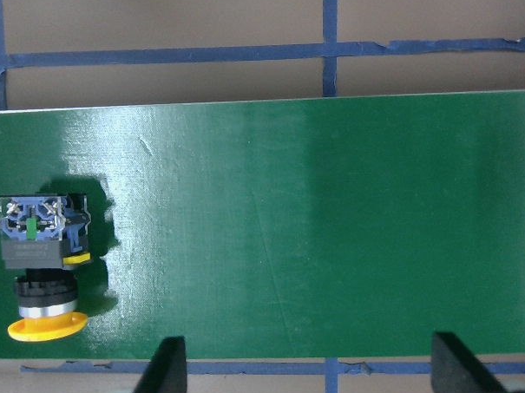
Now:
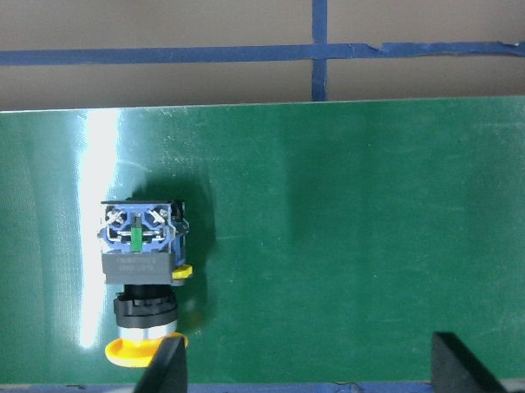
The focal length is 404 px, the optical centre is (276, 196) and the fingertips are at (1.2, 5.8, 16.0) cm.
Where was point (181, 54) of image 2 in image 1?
[200, 53]
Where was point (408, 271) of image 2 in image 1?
[416, 258]
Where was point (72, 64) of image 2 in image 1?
[98, 65]
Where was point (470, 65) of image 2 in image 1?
[474, 61]
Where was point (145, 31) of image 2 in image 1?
[166, 33]
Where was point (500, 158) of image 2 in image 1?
[503, 150]
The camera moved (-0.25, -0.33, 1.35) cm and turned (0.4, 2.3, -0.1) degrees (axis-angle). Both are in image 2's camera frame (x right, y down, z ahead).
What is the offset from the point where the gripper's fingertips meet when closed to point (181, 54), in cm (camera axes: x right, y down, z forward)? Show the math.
Same point in image 1: (200, 53)
Lens distortion: small
With the camera's turn undone = (200, 53) rotated by (-0.4, -2.3, 0.1) degrees = (184, 55)
Disparity in x = 184 - 181 = 3 px, too small to triangulate
Depth ≈ 27.0 cm
Right of the camera = (x - centre x) * depth / focal length = (181 - 276) * 27.0 / 404 = -6.3 cm
Down from the camera = (y - centre y) * depth / focal length = (54 - 196) * 27.0 / 404 = -9.5 cm
From the fingertips = (right, down, depth) - fingertips = (-6.3, -9.5, 27.0) - (1.2, 5.8, 16.0) = (-7.5, -15.3, 11.0) cm
Between the fingers? no
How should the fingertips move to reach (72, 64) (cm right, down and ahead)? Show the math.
Same point in image 1: (98, 65)
Lens distortion: small
With the camera's turn undone = (98, 65) rotated by (-0.4, -2.3, 0.1) degrees = (79, 65)
Disparity in x = 79 - 72 = 7 px, too small to triangulate
Depth ≈ 27.3 cm
Right of the camera = (x - centre x) * depth / focal length = (72 - 276) * 27.3 / 404 = -13.8 cm
Down from the camera = (y - centre y) * depth / focal length = (64 - 196) * 27.3 / 404 = -8.9 cm
From the fingertips = (right, down, depth) - fingertips = (-13.8, -8.9, 27.3) - (1.2, 5.8, 16.0) = (-15.0, -14.7, 11.3) cm
Between the fingers? no
